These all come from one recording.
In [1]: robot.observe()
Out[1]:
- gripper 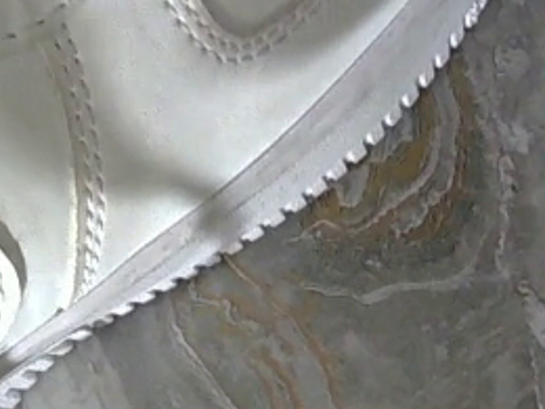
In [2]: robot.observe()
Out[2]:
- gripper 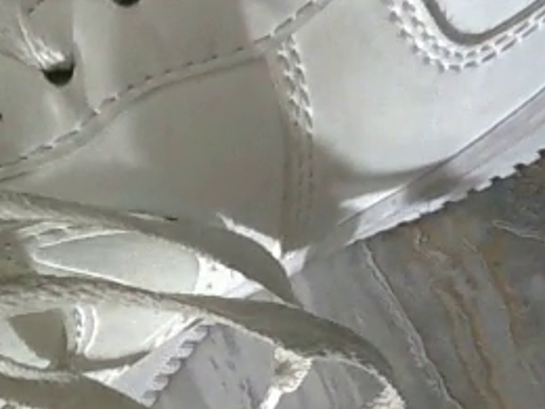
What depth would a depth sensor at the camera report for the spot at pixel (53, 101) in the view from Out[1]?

Roughly 9.8 cm from the viewpoint.

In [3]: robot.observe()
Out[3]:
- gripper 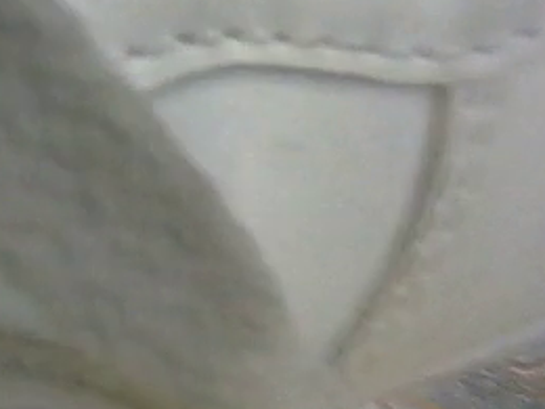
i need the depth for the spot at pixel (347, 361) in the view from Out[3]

I'd estimate 6.4 cm.

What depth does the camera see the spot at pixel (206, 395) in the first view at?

15.0 cm.

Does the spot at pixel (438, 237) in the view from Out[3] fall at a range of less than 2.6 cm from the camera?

No.

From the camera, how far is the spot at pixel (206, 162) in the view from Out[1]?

I'd say 11.1 cm.

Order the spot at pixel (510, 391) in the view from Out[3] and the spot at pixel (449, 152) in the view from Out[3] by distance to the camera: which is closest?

That's the spot at pixel (449, 152) in the view from Out[3].

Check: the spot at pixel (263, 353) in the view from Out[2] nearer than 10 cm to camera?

No.

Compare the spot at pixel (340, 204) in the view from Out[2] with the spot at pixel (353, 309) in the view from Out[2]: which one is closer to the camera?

I'd say the spot at pixel (340, 204) in the view from Out[2].

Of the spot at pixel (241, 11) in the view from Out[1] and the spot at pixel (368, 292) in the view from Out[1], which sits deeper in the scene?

It would be the spot at pixel (368, 292) in the view from Out[1].

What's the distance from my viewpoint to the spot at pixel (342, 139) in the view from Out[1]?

13.3 cm.

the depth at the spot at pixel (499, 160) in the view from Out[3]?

Maybe 5.7 cm.

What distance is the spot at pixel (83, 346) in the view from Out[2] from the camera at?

Close to 11.7 cm.

